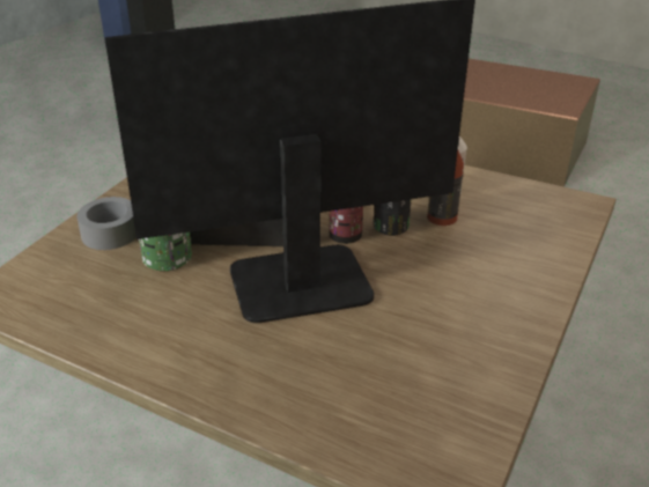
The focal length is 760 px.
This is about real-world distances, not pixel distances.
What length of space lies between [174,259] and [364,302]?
0.337 m

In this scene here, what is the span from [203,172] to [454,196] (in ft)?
1.650

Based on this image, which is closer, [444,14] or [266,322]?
[444,14]

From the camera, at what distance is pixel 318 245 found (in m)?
1.218

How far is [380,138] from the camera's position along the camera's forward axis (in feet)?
3.836

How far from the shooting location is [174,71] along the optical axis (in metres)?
1.020

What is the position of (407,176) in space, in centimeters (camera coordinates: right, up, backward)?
(13.1, 10.6, -122.3)

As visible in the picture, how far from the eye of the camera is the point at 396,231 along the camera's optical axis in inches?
55.11

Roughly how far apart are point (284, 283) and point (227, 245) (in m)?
0.166

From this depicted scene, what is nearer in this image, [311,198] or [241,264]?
[311,198]

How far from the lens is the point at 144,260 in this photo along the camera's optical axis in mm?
1319

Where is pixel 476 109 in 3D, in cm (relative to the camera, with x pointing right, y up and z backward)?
(55.9, 49.9, -289.0)

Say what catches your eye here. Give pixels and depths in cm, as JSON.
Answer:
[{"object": "monitor", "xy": [292, 133], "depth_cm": 112.3}]

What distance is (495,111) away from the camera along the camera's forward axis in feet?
9.385

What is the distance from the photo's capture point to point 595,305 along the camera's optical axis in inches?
92.27

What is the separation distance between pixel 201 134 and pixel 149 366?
0.353m

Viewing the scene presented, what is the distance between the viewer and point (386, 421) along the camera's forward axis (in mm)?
1045

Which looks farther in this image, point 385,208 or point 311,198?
point 385,208
